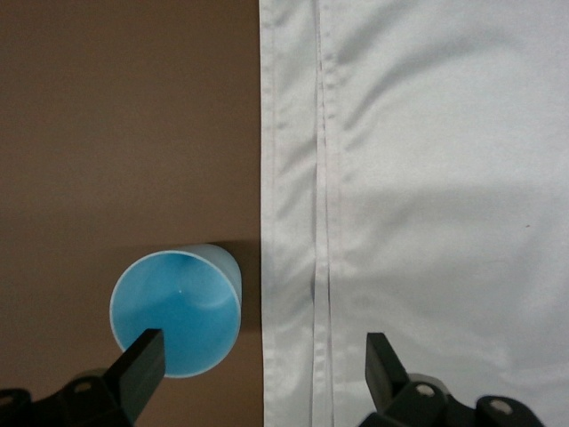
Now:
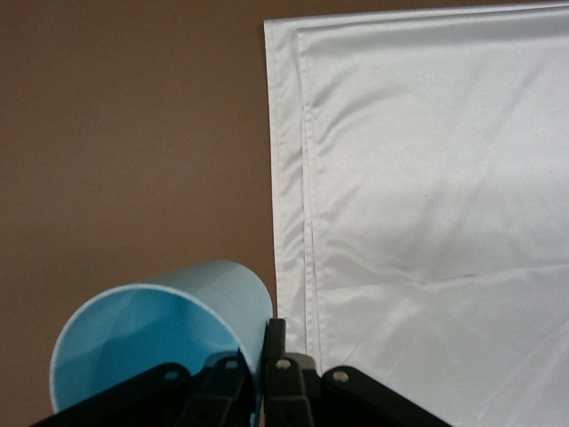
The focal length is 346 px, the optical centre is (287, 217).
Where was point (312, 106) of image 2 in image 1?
[337, 61]
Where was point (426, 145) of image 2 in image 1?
[531, 138]
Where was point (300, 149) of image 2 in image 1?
[312, 138]
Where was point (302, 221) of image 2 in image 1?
[312, 264]
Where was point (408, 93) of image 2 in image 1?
[506, 46]
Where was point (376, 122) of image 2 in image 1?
[448, 95]
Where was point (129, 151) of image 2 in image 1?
[8, 130]
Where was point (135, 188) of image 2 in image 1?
[19, 195]
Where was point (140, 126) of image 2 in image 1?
[28, 86]
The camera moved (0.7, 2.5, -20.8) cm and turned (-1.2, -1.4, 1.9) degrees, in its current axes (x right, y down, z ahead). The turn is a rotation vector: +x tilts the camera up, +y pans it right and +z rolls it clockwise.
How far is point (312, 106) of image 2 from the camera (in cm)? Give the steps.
Match in image 1: (337, 61)
Lens distortion: small
Without the rotation = (337, 61) rotated by (1.2, 1.4, -1.9) degrees = (341, 50)
Disparity in y = 50 − 106 = -56 px
Pixels from centre = 50 − 217 = -167 px
Depth = (focal length × move down − pixels from centre × move ahead) ÷ disparity = (346 × 2.5 − (-167) × (-20.8)) ÷ (-56) = (865 − 3473.6) ÷ (-56) = -2608.6 ÷ (-56) = 46.6 cm
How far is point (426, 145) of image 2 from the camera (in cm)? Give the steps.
Match in image 1: (531, 138)
Lens distortion: small
Without the rotation = (531, 138) rotated by (1.2, 1.4, -1.9) degrees = (542, 120)
Disparity in x = 542 − 426 = 116 px
Pixels from centre = 542 − 287 = 255 px
Depth = (focal length × move right − pixels from centre × move ahead) ÷ disparity = (346 × 0.7 − 255 × (-20.8)) ÷ 116 = (242.2 − (-5304)) ÷ 116 = 5546.2 ÷ 116 = 47.8 cm
